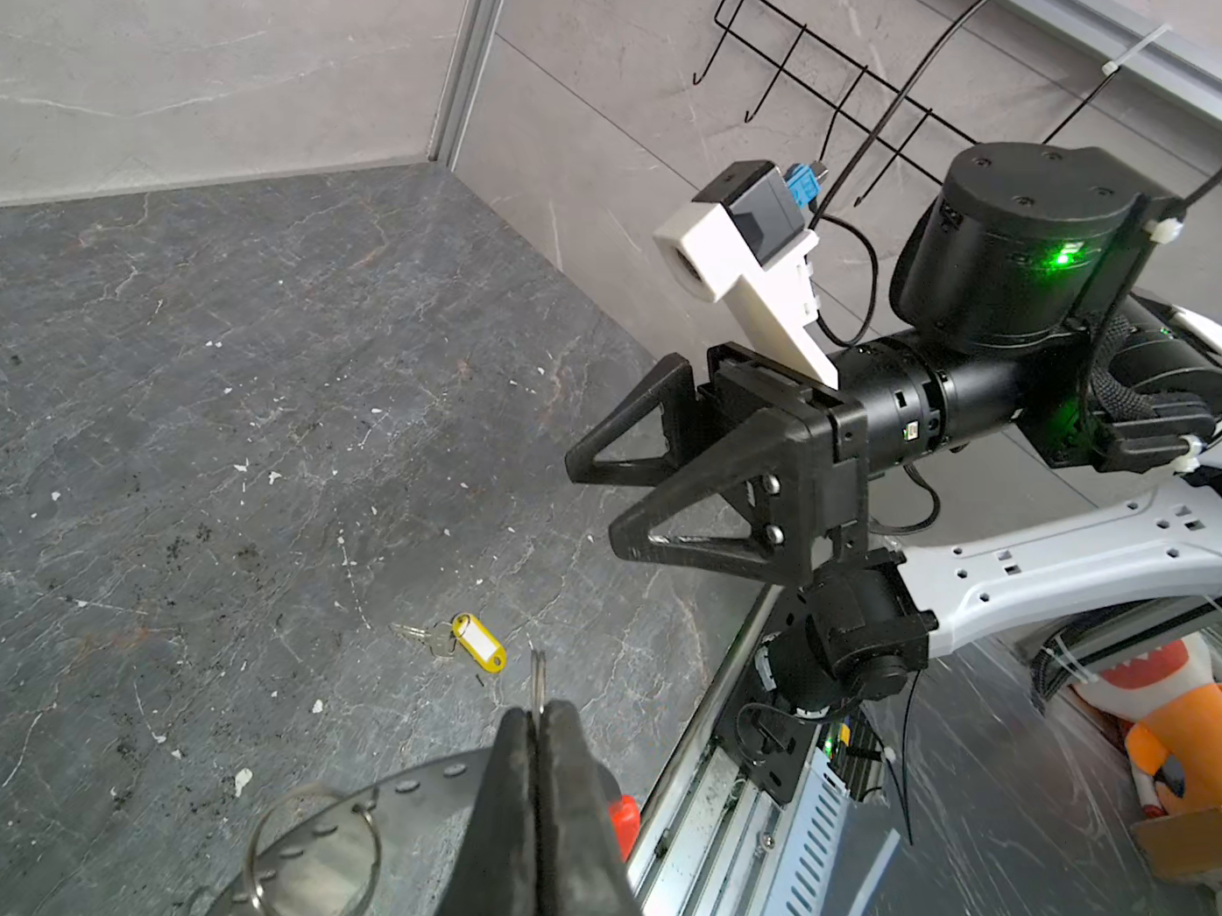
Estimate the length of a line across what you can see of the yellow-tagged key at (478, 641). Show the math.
Physical span ≈ 4.8 cm
Endpoints: (456, 618), (503, 668)
Apparent span = √((503 - 456)² + (668 - 618)²) = 69 px
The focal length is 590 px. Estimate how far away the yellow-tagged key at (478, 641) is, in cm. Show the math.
Depth = focal length × physical span / apparent span = 590 × 4.8 / 69 = 41.0 cm
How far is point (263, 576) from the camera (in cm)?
41.0
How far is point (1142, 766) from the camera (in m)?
0.619
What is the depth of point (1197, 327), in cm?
28.6
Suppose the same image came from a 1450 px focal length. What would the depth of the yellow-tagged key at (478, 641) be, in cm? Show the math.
Depth = focal length × physical span / apparent span = 1450 × 4.8 / 69 = 100.9 cm
